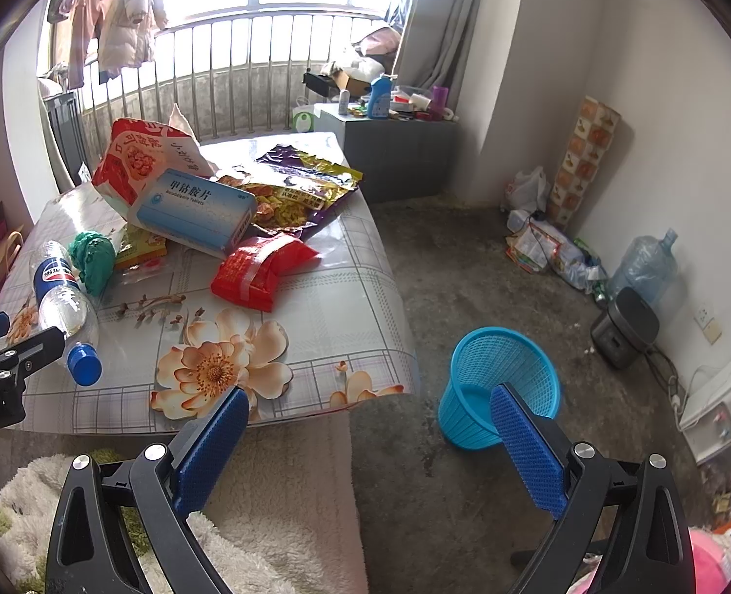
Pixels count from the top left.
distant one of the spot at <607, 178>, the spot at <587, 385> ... the spot at <607, 178>
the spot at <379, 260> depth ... 340 mm
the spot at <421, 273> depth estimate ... 1036 mm
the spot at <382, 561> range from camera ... 439 mm
